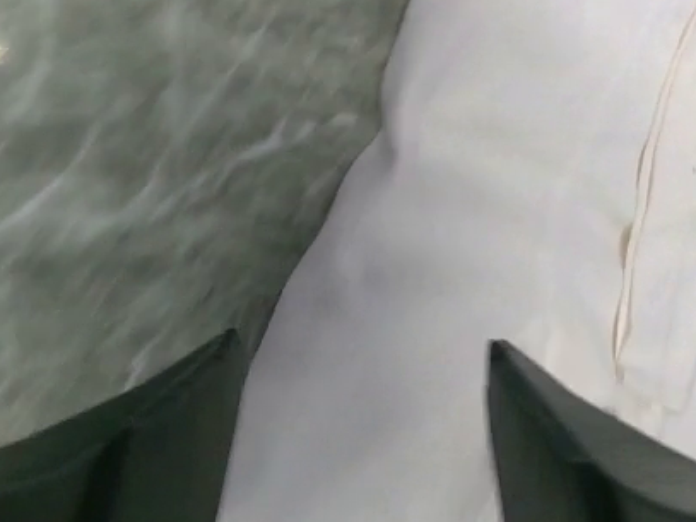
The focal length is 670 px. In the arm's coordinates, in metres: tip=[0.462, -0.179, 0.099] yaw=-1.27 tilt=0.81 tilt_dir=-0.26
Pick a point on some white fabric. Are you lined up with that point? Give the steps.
White fabric: at (643, 45)
Where the gripper would land if lowered straight down: (252, 280)
Error right in the image ~ 0.165 m
Error up in the image ~ 0.083 m
Image right, in the arm's axes = (cos(yaw), sin(yaw)) = (cos(-1.27), sin(-1.27)) = (0.296, -0.955)
Image up, in the arm's axes = (-sin(yaw), cos(yaw)) = (0.955, 0.296)
Move = error right * image right + error up * image up = 0.165 * (0.296, -0.955) + 0.083 * (0.955, 0.296) = (0.128, -0.133) m
Target = tip + move = (0.462, -0.179) + (0.128, -0.133) = (0.590, -0.312) m
Length of the move = sqrt(0.128**2 + (-0.133)**2) = 0.185 m
Lined up (within 0.02 m)? 0.185 >= 0.02, so no
